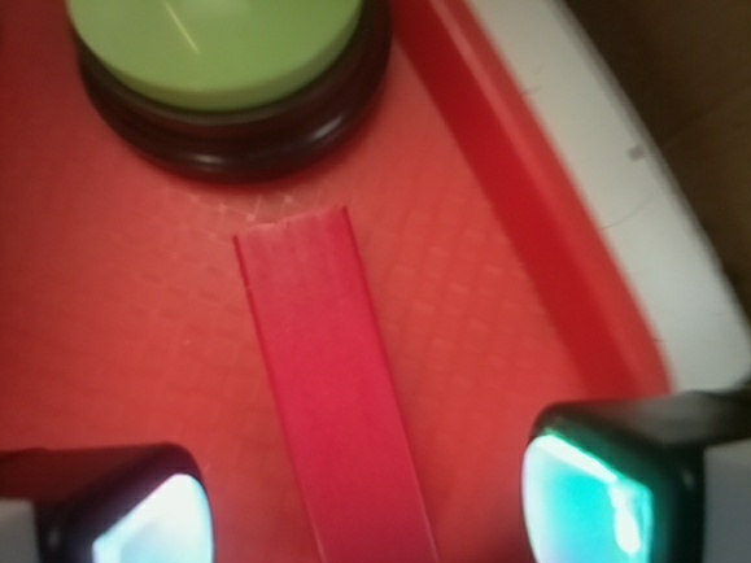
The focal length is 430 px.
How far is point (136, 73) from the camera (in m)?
0.092
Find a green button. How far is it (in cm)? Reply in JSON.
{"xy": [221, 52], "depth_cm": 9.3}
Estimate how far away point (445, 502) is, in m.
0.119
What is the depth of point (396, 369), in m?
0.121
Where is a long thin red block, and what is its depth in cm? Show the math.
Location: (336, 389)
Edge pixels: (278, 419), (394, 389)
Size in pixels = √((394 - 278)² + (419 - 389)²) = 120 px
Physical size ≈ 2.9 cm
Depth = focal length × physical size / size in pixels = 430 × 2.9 / 120 = 10.4 cm
